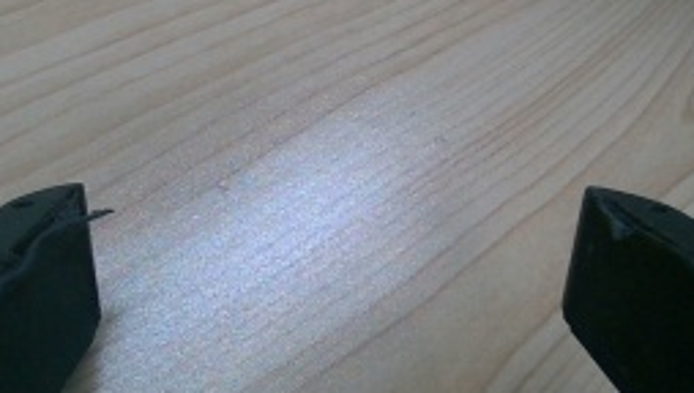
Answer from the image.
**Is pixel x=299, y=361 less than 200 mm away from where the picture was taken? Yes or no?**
yes

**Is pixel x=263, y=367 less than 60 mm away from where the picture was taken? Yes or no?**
no

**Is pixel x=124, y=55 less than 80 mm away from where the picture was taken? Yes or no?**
no

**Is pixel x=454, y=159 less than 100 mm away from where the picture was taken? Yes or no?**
no

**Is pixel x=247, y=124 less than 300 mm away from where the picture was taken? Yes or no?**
yes

